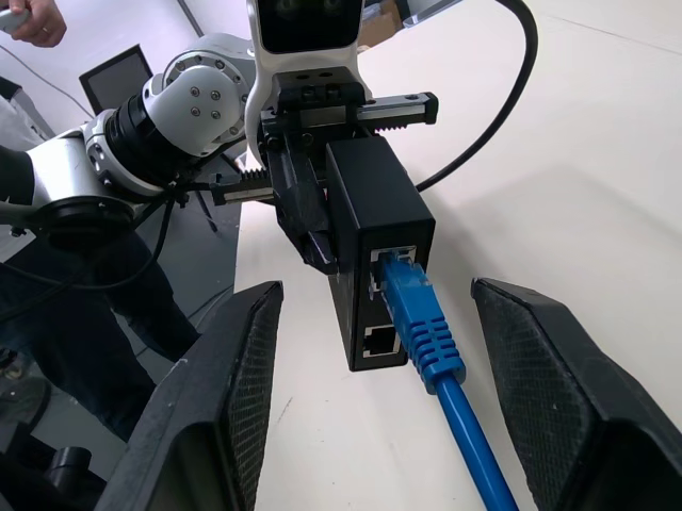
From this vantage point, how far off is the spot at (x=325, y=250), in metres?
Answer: about 0.132 metres
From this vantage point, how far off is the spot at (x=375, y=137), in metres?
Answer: about 0.140 metres
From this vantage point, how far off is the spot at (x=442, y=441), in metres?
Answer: about 0.183 metres
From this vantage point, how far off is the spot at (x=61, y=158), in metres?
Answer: about 0.274 metres
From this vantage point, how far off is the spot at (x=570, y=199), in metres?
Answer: about 0.252 metres
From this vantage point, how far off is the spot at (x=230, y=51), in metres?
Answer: about 0.236 metres
